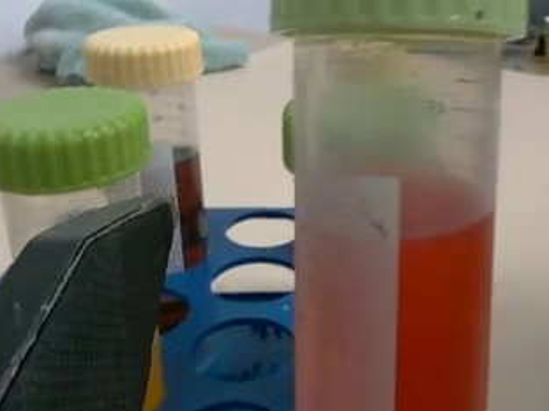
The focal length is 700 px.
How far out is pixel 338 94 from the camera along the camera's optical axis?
83mm

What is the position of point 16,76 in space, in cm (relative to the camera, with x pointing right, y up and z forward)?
(-22.6, 11.5, 62.8)

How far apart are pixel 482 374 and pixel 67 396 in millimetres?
57

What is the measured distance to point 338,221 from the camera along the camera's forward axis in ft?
0.29

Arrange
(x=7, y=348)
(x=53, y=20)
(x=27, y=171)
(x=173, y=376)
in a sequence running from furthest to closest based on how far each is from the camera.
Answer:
(x=53, y=20)
(x=173, y=376)
(x=27, y=171)
(x=7, y=348)

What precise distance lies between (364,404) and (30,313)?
4.6 cm

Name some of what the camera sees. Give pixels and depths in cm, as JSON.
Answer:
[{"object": "red tube", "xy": [396, 316], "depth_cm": 8.9}]

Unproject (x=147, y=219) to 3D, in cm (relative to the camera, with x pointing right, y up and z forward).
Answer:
(-1.7, -0.2, 9.5)

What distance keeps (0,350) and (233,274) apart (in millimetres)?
174

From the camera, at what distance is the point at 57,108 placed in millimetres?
147

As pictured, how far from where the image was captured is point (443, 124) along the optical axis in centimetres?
8.4

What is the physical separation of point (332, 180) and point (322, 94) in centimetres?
1.1

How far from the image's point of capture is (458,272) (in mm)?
89

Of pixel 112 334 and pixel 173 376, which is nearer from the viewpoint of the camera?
pixel 112 334

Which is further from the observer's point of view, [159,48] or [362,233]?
[159,48]

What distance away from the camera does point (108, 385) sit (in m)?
0.08

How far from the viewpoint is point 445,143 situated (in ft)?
0.28

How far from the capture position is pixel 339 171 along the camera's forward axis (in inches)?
3.37
